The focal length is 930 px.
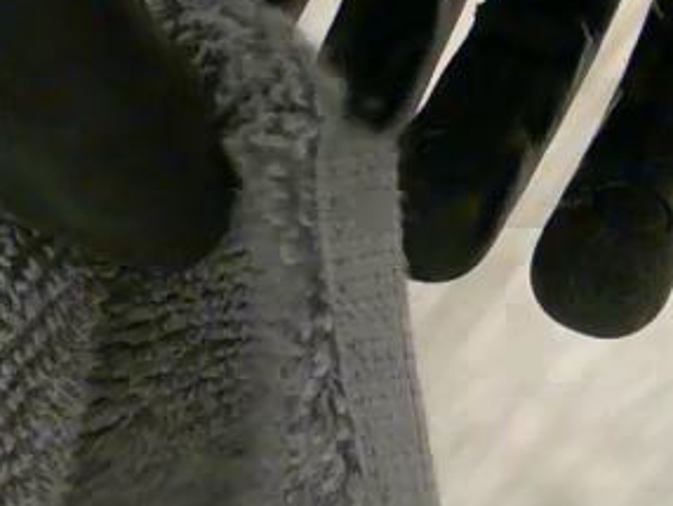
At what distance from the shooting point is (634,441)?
0.534 m

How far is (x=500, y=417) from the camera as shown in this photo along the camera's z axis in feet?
1.827

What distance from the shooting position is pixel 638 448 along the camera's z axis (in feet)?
1.746

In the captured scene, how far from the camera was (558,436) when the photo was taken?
545 millimetres

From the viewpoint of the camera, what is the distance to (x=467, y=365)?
57.4 cm

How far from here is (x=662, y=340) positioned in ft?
1.813

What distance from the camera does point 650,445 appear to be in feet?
1.742

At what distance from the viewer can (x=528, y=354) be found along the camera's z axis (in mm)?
568
